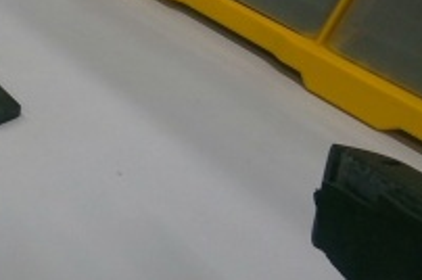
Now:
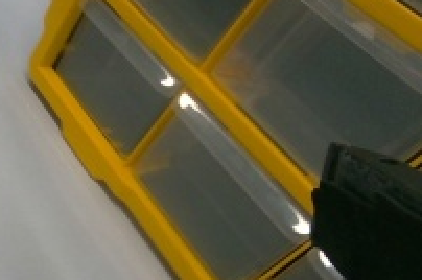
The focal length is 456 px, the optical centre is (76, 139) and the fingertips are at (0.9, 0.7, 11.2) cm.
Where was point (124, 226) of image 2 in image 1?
[191, 25]
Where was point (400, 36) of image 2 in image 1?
out of view
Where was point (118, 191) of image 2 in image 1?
out of view
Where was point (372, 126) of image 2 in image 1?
out of view
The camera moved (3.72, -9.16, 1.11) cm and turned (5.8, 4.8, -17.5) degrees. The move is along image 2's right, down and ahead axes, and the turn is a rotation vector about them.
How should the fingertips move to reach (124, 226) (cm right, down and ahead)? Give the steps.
Match in image 1: (191, 25)
Lens distortion: small
Without the rotation = (191, 25) rotated by (-5.8, -4.8, 17.5) degrees = (171, 107)
Shift in y = 107 − 226 = -119 px
Pixels from centre = 107 − 139 = -32 px
Depth = (focal length × move down − pixels from centre × move ahead) ÷ shift = (456 × (-9.16) − (-32) × 1.11) ÷ (-119) = (-4176.96 − (-35.52)) ÷ (-119) = -4141.44 ÷ (-119) = 34.8 cm
Right of the camera = (x − centre x) × depth ÷ focal length = (124 − 76) × 34.8 ÷ 456 = 3.7 cm
Down from the camera = (y − centre y) × depth ÷ focal length = (226 − 139) × 34.8 ÷ 456 = 6.6 cm
Offset = (right, down, depth) − fingertips = (3.7, 6.6, 34.8) − (0.9, 0.7, 11.2) = (2.8, 5.9, 23.6) cm
Between the fingers? no
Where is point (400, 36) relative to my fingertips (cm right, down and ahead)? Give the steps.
Match in image 1: out of view, so can't triangulate
Estimated depth ≈ 21.8 cm
Right of the camera = (x − centre x) × depth ÷ focal length = (400 − 76) × 21.8 ÷ 456 = 15.5 cm
Down from the camera = (y − centre y) × depth ÷ focal length = (36 − 139) × 21.8 ÷ 456 = -4.9 cm
Offset = (right, down, depth) − fingertips = (15.5, -4.9, 21.8) − (0.9, 0.7, 11.2) = (14.6, -5.6, 10.6) cm
Between the fingers? no
